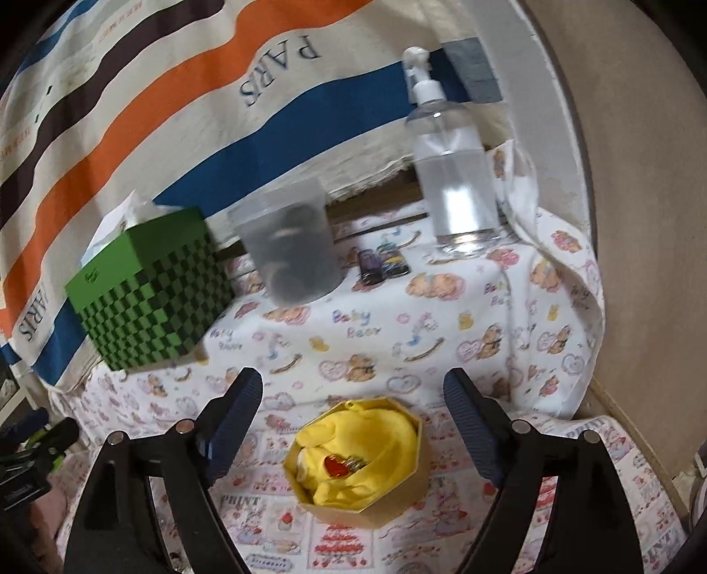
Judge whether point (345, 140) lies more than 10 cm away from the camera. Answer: yes
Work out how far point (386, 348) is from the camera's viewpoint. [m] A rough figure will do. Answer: 0.23 m
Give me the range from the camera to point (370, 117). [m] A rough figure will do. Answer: 0.23 m
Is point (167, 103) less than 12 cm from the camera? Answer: no
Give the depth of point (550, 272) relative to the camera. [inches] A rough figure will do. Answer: 8 in
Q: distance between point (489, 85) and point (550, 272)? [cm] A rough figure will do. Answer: 18 cm
